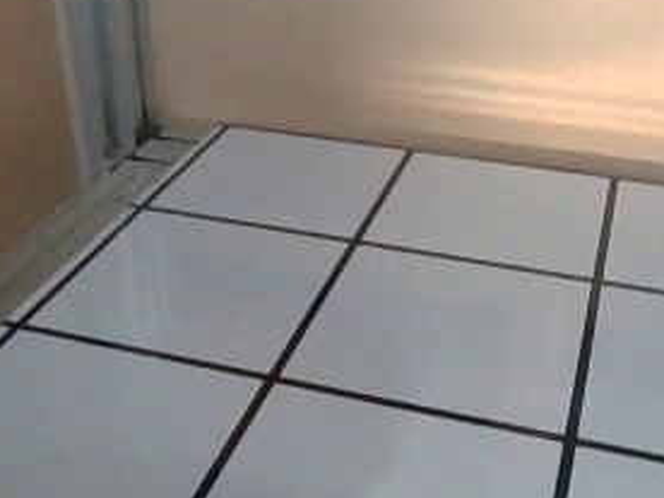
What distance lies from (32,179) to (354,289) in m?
0.211

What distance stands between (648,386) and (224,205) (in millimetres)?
202

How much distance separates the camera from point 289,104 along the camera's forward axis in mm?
531

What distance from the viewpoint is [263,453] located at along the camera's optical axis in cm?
28.6

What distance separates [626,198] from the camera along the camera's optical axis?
1.446ft

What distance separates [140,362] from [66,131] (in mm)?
234

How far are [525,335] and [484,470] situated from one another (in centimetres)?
7.5

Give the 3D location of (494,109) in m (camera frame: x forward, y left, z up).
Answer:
(0.497, -0.083, 0.071)

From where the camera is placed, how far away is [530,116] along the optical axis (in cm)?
49.3

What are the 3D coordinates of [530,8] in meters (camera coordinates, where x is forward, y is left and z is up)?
(0.472, -0.096, 0.115)

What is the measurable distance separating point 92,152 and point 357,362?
26.6 centimetres

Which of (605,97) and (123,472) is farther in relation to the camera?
(605,97)

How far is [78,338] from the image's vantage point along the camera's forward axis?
13.33 inches

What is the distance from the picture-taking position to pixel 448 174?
18.14 inches

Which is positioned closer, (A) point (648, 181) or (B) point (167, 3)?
(A) point (648, 181)

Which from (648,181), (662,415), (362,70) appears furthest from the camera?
(362,70)

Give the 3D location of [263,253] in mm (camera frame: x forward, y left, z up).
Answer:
(394, 28, -3)

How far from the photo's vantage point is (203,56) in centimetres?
53.5

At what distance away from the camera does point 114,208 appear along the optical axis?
435 millimetres

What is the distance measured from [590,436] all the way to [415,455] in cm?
5.7

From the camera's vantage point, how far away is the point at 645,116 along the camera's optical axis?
0.476 meters

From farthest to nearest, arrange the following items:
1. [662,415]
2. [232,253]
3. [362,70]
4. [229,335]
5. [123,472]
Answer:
[362,70], [232,253], [229,335], [662,415], [123,472]

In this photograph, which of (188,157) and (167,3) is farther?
(167,3)
